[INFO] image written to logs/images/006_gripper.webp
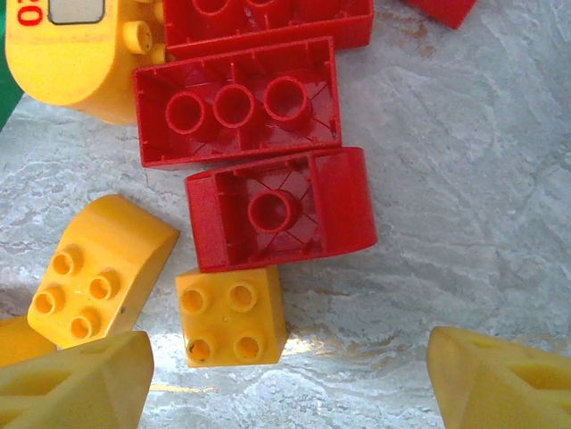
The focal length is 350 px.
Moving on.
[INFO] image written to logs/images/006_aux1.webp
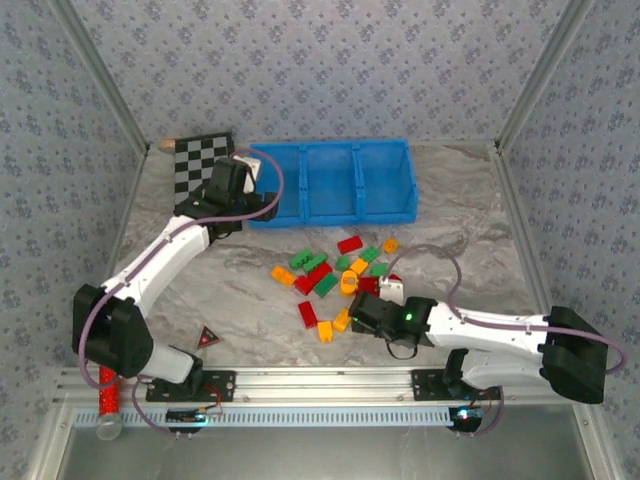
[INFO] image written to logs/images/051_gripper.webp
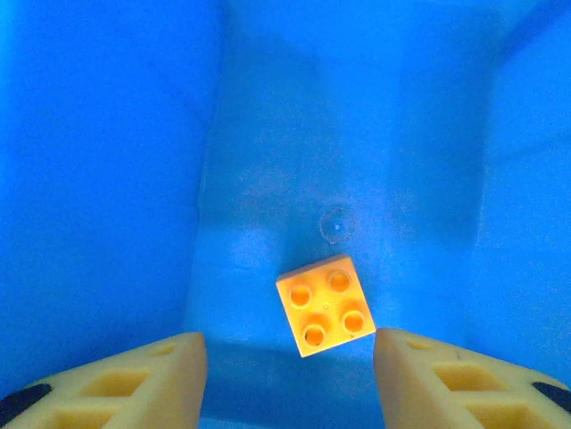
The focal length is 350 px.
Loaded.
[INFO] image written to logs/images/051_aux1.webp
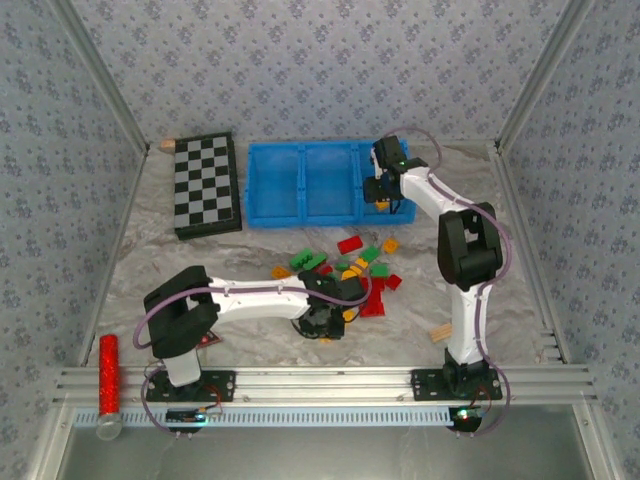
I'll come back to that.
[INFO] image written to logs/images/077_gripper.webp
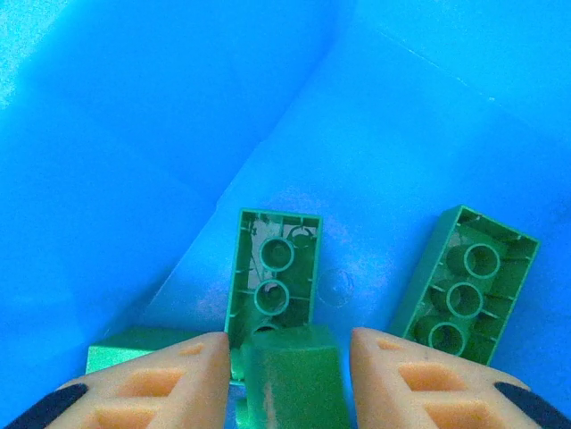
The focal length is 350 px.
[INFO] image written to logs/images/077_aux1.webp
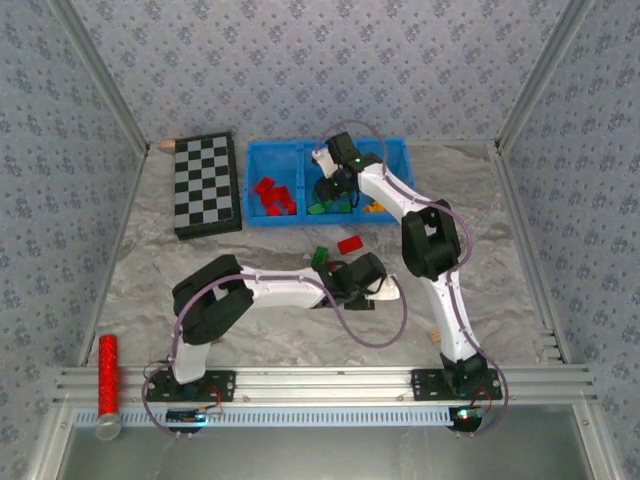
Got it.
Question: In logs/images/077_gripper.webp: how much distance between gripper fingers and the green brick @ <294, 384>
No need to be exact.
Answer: 12mm

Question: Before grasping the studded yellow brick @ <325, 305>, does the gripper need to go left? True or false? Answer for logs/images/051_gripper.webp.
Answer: false

